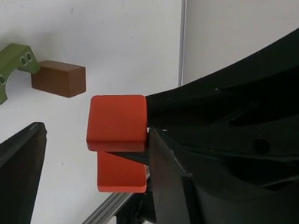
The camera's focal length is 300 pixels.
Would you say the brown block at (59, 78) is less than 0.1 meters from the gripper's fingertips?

No.

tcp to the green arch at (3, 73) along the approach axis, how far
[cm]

11.6 centimeters.

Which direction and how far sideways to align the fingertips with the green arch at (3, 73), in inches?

Left: 3.6 inches.

